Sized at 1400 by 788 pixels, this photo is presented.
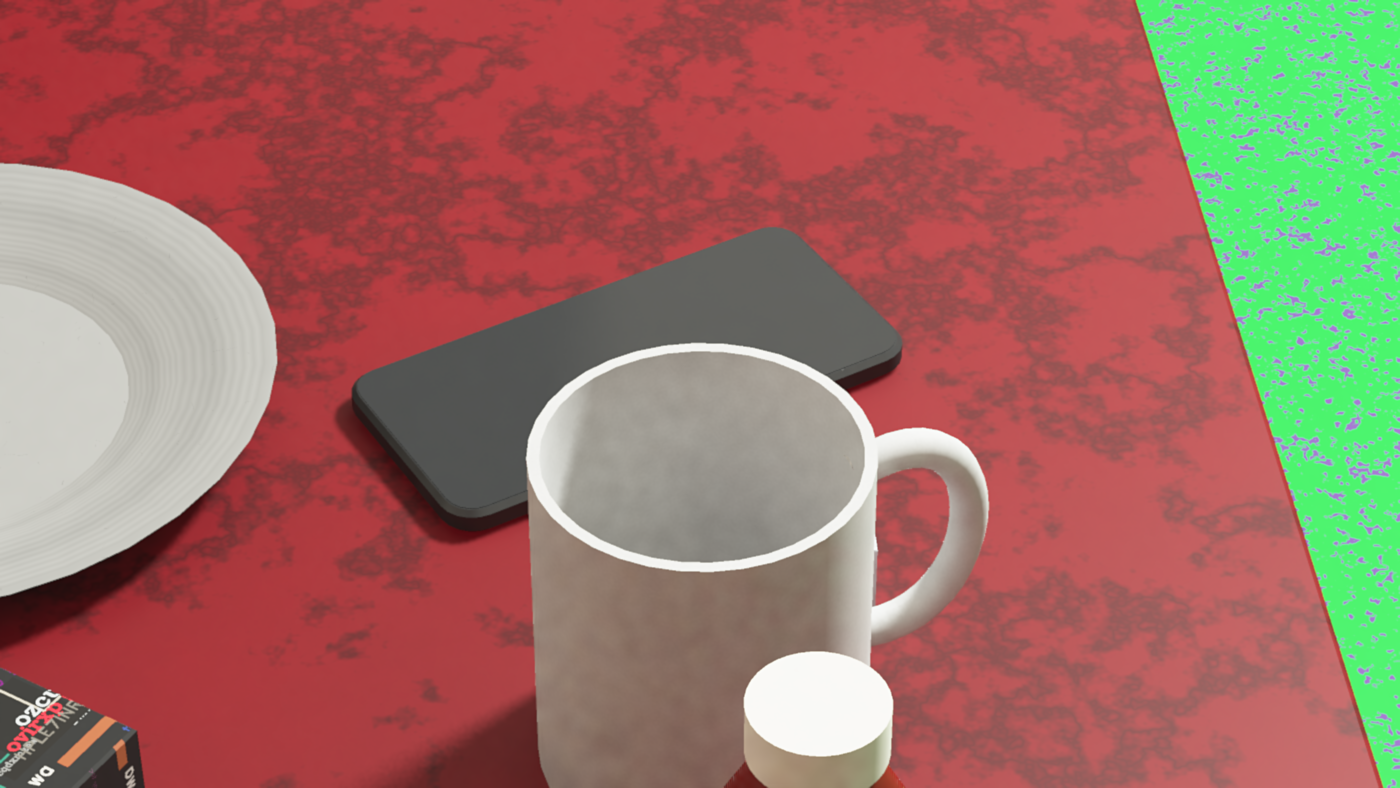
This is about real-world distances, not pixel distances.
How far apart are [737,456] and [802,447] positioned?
0.021m

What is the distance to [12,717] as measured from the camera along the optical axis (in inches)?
33.69

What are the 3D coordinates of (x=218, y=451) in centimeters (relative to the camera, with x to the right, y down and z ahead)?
(-13.5, 1.6, 104.4)

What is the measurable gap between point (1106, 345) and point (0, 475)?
0.324 metres

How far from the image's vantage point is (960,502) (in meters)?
0.956

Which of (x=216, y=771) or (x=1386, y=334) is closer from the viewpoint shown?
(x=216, y=771)

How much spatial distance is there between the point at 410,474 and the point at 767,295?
0.128 m

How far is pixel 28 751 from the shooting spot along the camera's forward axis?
847 mm

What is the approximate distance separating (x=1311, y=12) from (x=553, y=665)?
1771 mm

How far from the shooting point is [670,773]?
92.5cm

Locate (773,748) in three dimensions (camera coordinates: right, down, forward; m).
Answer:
(0.015, 0.071, 0.746)

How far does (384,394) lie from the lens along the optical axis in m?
1.074

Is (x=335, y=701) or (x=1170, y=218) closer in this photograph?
(x=335, y=701)

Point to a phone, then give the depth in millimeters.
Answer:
[519,363], 1085 millimeters

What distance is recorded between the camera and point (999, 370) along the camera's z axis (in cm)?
109.5

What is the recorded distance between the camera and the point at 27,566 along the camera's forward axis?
100.9 centimetres

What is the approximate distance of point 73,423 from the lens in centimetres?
107.1

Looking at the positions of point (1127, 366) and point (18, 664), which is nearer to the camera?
point (18, 664)
